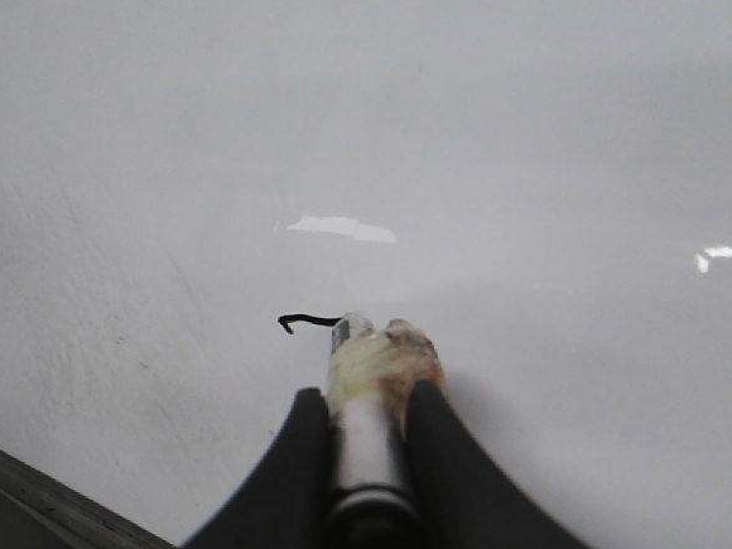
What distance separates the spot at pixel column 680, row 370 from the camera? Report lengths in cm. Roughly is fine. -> Approximately 16 cm.
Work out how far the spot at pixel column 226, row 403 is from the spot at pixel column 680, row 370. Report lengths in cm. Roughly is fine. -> Best guess: 17 cm.
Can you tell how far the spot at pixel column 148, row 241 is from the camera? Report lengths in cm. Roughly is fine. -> It's 27 cm away.
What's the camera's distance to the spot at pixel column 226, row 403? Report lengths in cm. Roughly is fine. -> The depth is 26 cm.
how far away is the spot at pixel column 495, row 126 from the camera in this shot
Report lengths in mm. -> It's roughly 183 mm from the lens.
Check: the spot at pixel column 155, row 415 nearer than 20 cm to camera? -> no
